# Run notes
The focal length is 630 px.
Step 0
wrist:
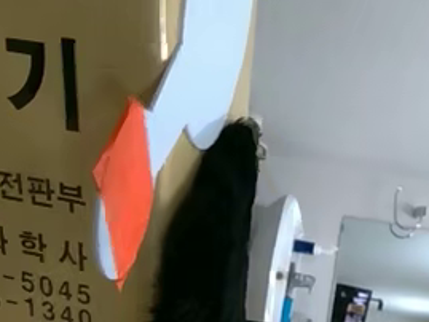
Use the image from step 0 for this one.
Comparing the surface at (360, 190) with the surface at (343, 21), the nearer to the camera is the surface at (343, 21).
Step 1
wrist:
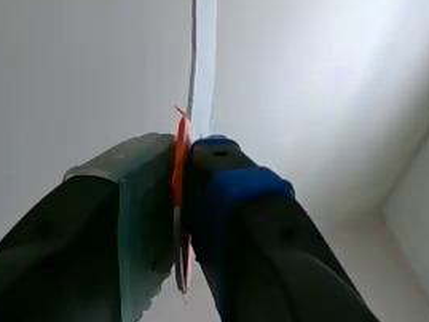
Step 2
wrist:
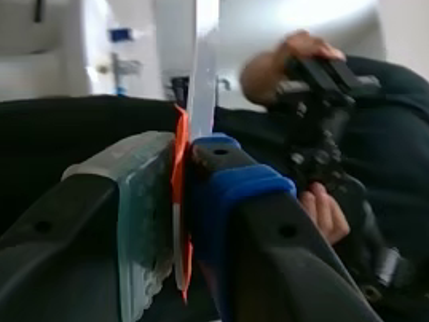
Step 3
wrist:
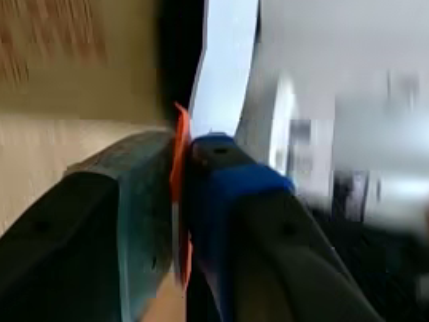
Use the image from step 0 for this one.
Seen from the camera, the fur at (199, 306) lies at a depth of 0.15 meters.
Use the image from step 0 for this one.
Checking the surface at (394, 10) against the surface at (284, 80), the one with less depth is the surface at (394, 10).
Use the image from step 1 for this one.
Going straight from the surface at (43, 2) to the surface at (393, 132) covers 1.35 meters.
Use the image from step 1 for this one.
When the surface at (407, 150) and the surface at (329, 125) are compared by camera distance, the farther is the surface at (407, 150).
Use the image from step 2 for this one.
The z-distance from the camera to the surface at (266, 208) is 0.10 meters.
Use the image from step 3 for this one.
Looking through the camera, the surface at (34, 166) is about 0.31 meters away.
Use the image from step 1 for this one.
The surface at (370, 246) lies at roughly 2.62 meters from the camera.
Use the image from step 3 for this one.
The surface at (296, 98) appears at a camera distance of 2.51 meters.
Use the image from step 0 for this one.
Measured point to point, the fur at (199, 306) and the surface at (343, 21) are 1.52 meters apart.
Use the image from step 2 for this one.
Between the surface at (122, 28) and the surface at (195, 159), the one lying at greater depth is the surface at (122, 28).
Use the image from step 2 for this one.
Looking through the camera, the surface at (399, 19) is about 2.36 meters away.
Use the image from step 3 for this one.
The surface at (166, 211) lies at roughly 0.12 meters from the camera.
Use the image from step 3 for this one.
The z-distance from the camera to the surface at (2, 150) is 0.28 meters.
